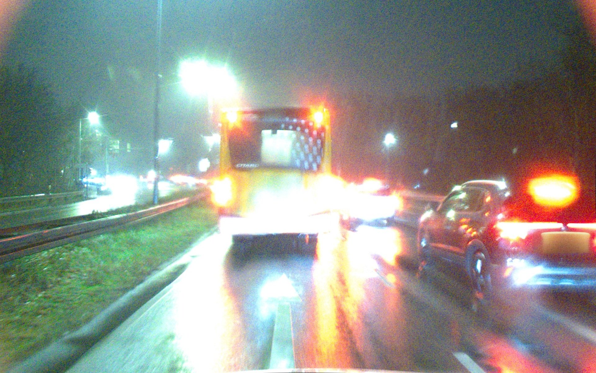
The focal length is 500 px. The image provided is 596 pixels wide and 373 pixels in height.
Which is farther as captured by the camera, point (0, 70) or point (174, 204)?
point (0, 70)

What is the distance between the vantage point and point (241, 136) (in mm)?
10667

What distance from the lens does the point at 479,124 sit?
1758 inches

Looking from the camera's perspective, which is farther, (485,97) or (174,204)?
(485,97)

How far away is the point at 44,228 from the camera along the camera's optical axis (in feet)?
28.8

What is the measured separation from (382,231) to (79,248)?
1160cm

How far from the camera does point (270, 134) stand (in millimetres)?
10711

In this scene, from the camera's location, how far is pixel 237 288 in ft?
34.8

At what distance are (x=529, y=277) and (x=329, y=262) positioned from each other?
4.52m

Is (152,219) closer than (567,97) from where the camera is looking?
Yes

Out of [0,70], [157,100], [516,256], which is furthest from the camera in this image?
[0,70]

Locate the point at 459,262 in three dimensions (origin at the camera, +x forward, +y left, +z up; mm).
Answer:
(7406, -2317, -1106)

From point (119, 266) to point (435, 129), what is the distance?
43.8m

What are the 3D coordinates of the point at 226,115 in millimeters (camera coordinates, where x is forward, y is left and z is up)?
(10725, 1646, 1385)

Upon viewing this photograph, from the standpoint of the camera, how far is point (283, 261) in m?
10.5

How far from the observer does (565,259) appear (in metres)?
6.02

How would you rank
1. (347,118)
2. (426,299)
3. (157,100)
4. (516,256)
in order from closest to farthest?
(516,256) → (426,299) → (157,100) → (347,118)

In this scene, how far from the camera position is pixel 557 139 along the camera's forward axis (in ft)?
74.6

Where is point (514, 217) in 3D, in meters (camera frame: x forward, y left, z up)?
(6.15, -2.60, -0.39)

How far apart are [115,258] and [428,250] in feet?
18.5

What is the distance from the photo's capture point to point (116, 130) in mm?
77225

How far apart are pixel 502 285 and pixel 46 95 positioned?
155ft

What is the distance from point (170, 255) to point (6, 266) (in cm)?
375
